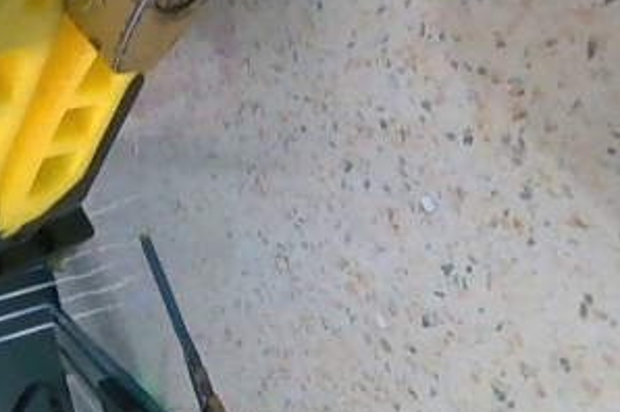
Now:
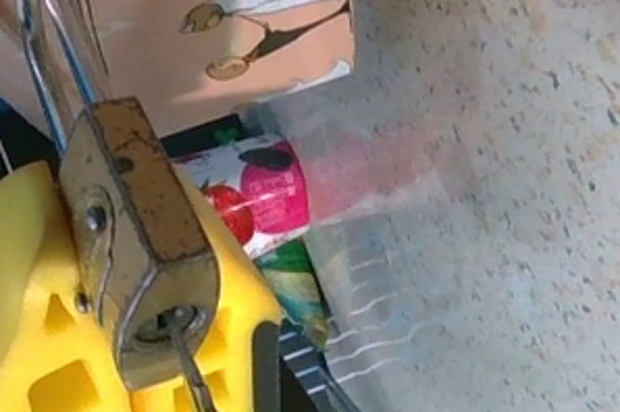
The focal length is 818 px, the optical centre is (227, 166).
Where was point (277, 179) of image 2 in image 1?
hidden
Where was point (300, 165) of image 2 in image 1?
hidden
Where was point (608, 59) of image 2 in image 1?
out of view
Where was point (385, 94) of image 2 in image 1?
out of view
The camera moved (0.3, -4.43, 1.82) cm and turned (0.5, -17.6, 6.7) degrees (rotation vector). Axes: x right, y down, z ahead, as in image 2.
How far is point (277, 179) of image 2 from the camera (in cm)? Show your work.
Same point in image 1: hidden, so can't triangulate
Depth by eye ≈ 45.7 cm
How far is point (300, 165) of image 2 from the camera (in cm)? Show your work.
Same point in image 1: hidden, so can't triangulate
Depth by eye ≈ 45.8 cm
